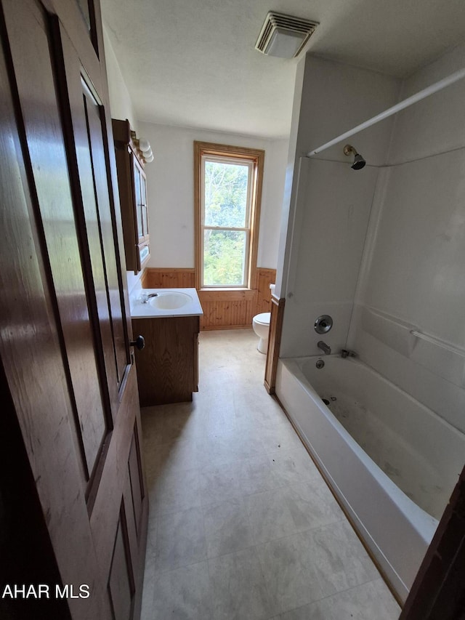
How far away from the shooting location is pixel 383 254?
1.88 metres

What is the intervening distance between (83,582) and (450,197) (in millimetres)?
2167

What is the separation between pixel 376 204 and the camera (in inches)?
74.2

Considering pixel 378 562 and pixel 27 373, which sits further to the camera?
pixel 378 562

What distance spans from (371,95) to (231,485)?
2.68 metres

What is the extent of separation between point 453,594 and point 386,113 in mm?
1648

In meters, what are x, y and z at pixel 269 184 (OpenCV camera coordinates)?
(0.48, -1.62, 3.17)

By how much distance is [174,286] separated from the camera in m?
3.34

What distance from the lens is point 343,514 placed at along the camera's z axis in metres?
1.34

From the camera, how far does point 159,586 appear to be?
1045 millimetres

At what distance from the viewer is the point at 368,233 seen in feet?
6.41

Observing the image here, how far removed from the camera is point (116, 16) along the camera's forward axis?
52.1 inches

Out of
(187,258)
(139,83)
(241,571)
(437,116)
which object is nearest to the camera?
(241,571)

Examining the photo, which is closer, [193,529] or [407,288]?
[193,529]

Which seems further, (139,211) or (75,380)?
(139,211)

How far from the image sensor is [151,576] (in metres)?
1.08

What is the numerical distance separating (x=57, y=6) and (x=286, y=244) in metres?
1.61

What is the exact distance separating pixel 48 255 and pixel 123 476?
729 mm

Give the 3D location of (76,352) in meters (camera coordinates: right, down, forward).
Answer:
(-0.30, 0.08, 0.47)

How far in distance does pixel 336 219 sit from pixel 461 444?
159 cm

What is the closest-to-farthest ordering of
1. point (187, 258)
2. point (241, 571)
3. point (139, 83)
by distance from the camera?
point (241, 571) < point (139, 83) < point (187, 258)

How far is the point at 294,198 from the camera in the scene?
5.78ft

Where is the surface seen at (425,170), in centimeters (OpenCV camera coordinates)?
(124, -90, 158)
